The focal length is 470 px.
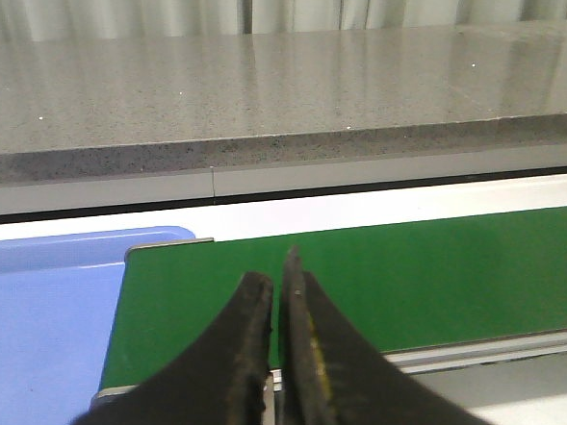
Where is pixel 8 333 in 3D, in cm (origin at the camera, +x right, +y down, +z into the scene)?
(-24.8, 10.8, 43.2)

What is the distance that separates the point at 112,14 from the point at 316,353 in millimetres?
1126

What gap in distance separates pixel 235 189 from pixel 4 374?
324 mm

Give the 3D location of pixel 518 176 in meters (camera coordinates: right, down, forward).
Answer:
(0.331, -0.051, 0.672)

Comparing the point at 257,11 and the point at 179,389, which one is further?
the point at 257,11

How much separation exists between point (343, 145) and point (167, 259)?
0.934 feet

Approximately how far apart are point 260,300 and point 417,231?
0.368 m

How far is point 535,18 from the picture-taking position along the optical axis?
115.0 centimetres

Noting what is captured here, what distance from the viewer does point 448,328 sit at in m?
0.340

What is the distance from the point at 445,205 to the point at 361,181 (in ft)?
0.363

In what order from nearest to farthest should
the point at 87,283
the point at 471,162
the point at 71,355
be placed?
1. the point at 71,355
2. the point at 87,283
3. the point at 471,162

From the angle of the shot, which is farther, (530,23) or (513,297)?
(530,23)

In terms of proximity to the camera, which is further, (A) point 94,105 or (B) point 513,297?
(A) point 94,105

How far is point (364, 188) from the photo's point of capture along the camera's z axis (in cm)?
64.1

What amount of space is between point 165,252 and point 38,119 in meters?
0.345

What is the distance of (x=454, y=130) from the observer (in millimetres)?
610

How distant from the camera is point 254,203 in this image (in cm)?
62.4

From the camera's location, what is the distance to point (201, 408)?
62 mm

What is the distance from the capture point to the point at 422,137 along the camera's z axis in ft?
1.994

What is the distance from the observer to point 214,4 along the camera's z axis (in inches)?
40.80

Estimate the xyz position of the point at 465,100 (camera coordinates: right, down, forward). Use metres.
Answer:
(0.260, -0.161, 0.675)

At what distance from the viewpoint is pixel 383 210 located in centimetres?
60.3

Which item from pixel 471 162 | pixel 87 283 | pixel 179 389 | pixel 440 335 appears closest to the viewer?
pixel 179 389
